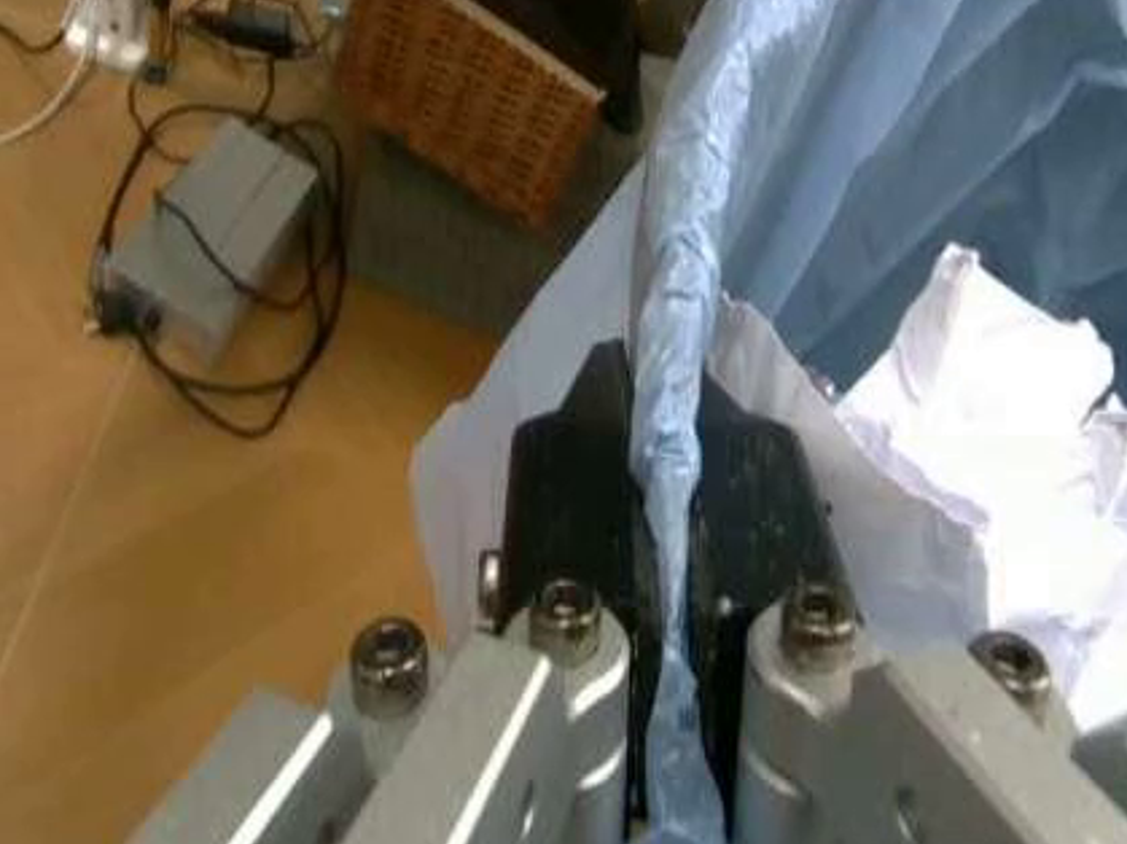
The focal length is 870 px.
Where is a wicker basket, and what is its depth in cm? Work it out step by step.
Position in the image: (434, 71)
Endpoints: (407, 146), (496, 18)
Size in pixels = √((496 - 407)² + (146 - 18)²) = 156 px
Real size ≈ 17.1 cm
Depth = focal length × real size / size in pixels = 870 × 17.1 / 156 = 95.4 cm
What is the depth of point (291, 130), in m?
1.165
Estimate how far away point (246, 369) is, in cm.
96.5
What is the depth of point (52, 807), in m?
0.700
